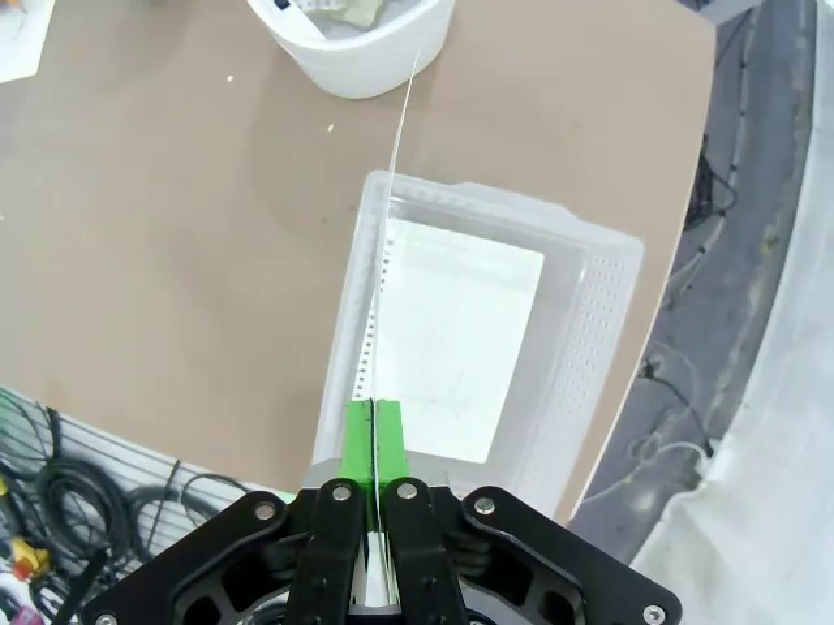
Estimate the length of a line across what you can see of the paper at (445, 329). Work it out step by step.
Actual span ≈ 20.7 cm
Edges: (417, 451), (467, 235)
Span in pixels = √((467 − 417)² + (451 − 235)²) = 222 px
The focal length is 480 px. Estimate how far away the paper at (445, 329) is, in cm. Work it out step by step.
Depth = focal length × actual span / span in pixels = 480 × 20.7 / 222 = 44.8 cm
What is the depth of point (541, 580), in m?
0.085
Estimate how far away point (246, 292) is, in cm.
41.1
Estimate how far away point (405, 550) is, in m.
0.087
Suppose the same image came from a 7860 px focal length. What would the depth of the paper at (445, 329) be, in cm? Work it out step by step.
Depth = focal length × actual span / span in pixels = 7860 × 20.7 / 222 = 732.9 cm
